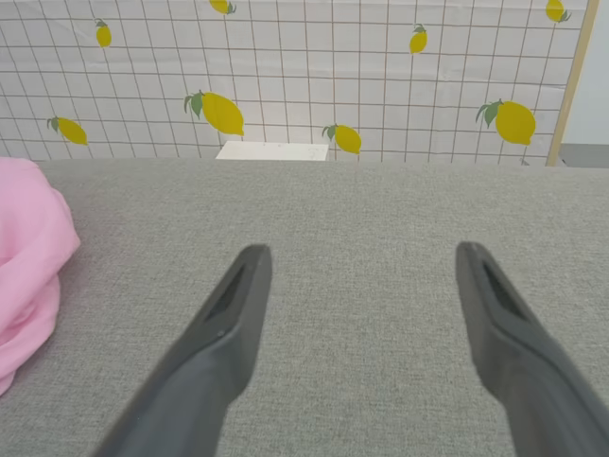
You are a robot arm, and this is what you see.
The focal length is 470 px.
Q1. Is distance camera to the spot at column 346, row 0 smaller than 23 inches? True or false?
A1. false

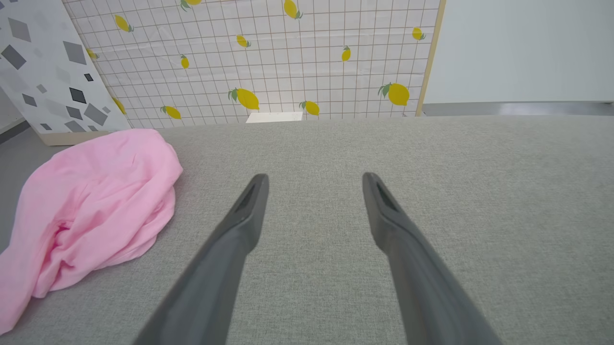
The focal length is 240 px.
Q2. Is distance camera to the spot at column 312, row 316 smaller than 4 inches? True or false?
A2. false

